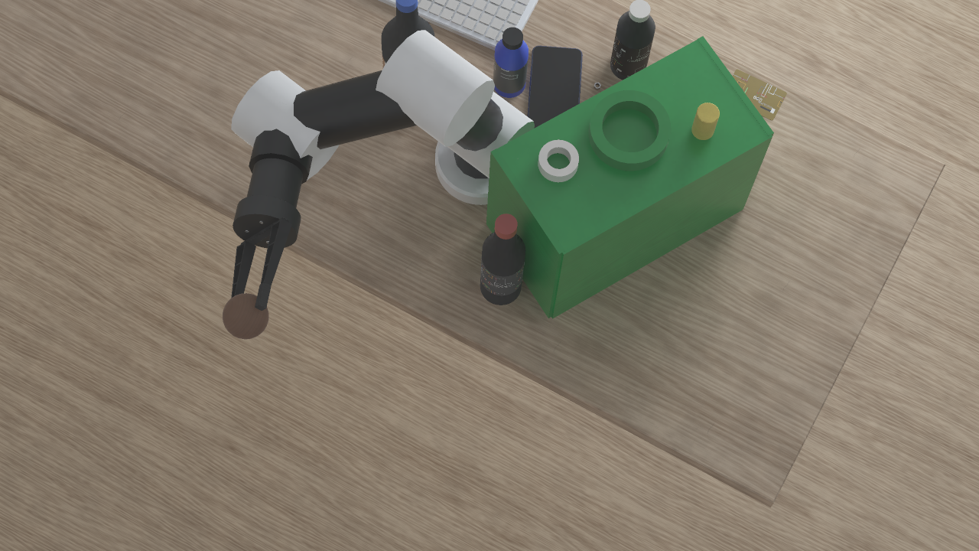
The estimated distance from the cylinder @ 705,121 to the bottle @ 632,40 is 1 ft.
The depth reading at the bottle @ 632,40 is 8 ft.
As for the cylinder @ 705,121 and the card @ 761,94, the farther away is the card.
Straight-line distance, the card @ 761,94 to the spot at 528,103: 1 ft.
